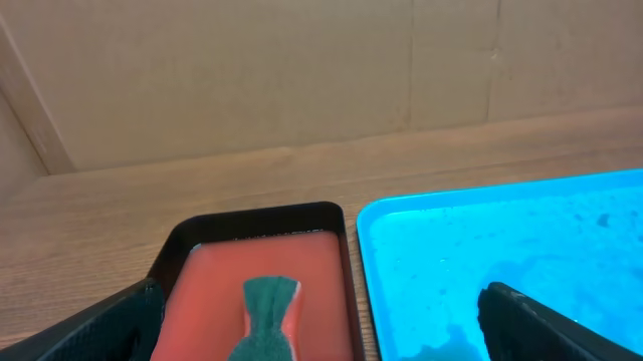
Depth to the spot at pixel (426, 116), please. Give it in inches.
24.2
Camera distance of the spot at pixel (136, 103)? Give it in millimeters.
589
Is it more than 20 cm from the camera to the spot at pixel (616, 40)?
yes
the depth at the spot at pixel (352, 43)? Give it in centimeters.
54.9
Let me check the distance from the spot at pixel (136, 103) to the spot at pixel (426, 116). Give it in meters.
0.536
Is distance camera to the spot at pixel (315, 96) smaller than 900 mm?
yes
